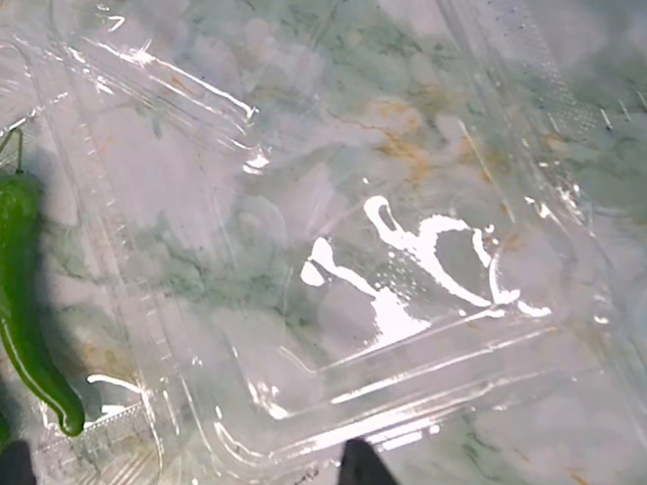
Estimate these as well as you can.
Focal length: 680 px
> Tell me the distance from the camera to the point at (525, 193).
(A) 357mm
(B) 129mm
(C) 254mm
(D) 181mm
(C) 254mm
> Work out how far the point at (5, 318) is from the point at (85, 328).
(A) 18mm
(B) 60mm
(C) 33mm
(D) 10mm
(C) 33mm
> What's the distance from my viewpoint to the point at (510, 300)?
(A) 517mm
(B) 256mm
(B) 256mm
